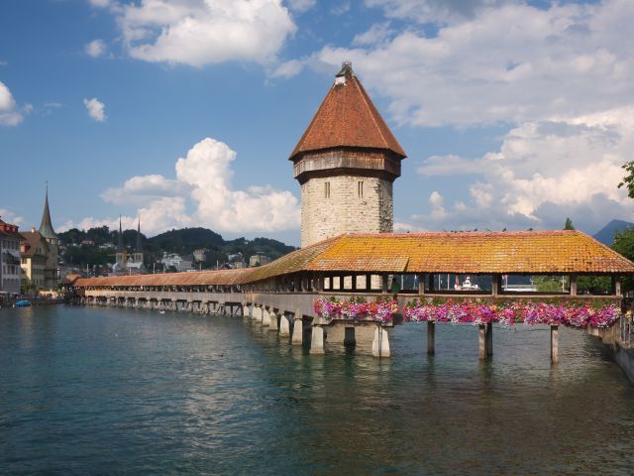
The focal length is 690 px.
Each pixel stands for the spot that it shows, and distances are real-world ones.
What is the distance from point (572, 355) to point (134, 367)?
19051mm

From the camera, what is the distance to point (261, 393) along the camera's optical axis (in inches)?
850

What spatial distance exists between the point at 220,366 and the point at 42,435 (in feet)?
38.7

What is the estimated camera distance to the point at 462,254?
26.2m

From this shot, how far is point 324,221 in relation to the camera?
5272cm

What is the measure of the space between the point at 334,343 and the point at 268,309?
12438mm

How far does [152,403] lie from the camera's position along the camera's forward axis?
20266mm

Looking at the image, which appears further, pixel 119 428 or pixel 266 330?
pixel 266 330

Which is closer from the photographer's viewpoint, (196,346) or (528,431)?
(528,431)

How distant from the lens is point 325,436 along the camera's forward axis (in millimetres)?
15953

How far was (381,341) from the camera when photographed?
27.8 metres

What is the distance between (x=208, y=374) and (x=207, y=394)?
14.0 ft

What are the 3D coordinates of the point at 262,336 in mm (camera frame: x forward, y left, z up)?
(40812, 3244, -5816)

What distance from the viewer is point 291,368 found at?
26266mm

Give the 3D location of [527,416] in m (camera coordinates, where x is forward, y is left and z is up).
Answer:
(17.70, -5.39, -4.58)

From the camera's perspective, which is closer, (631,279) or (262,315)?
(631,279)

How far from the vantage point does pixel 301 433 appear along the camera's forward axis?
16.3 meters

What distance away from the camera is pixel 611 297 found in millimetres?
24156

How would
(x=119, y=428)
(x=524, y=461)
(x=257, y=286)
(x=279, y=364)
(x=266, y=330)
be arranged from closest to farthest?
(x=524, y=461) → (x=119, y=428) → (x=279, y=364) → (x=266, y=330) → (x=257, y=286)

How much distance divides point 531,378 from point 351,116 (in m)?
34.3

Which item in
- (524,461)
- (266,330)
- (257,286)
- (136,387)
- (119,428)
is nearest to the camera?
(524,461)

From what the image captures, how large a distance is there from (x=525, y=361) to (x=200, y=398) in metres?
14.3

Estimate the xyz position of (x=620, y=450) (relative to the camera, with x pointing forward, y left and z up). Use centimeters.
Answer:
(1470, -645, -452)
